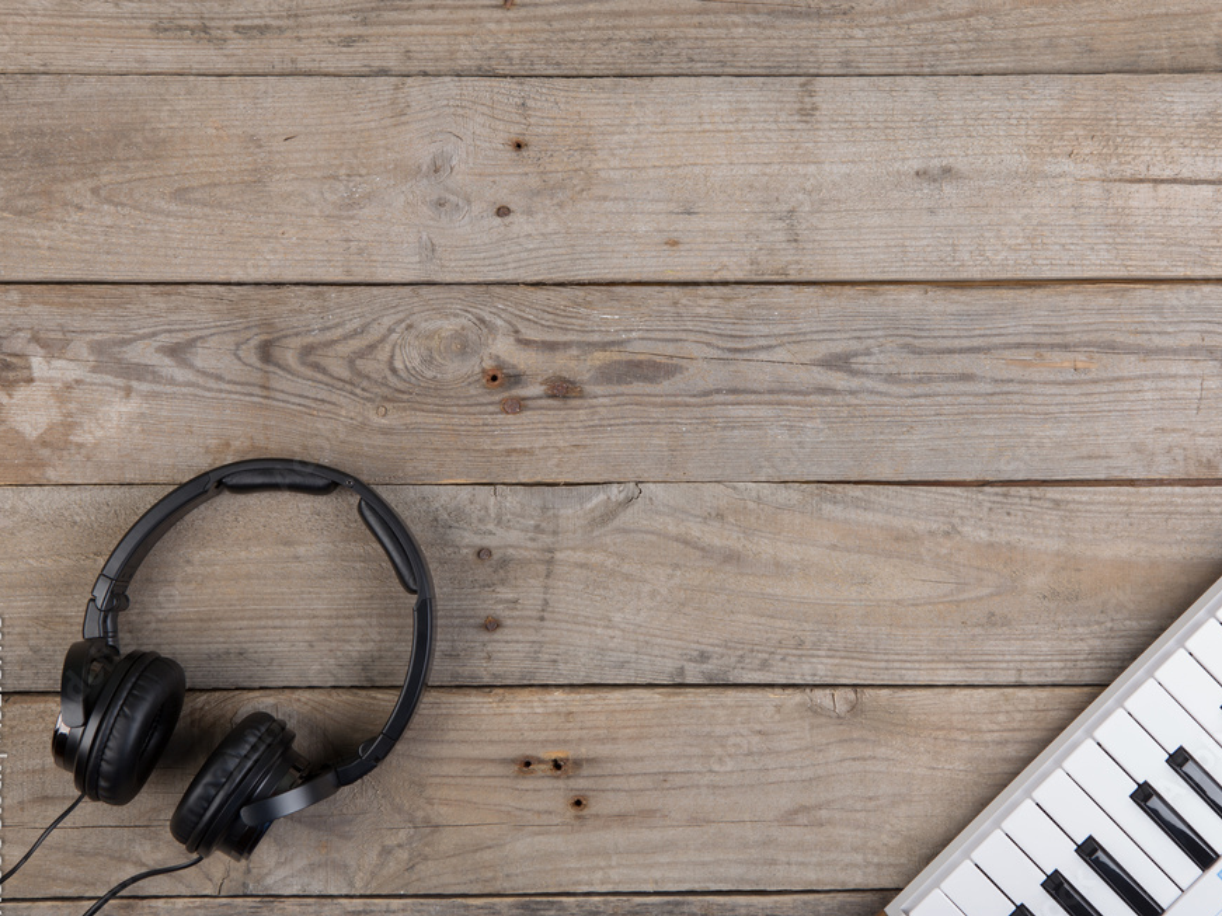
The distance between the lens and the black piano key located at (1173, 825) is 49.3 cm.
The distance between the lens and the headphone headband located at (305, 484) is 46.7 cm.
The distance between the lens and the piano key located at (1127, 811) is 49.6 cm.
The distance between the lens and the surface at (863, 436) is 51.8 cm.
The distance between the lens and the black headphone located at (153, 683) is 45.2 cm.
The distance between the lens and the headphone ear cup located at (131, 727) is 44.4 cm.
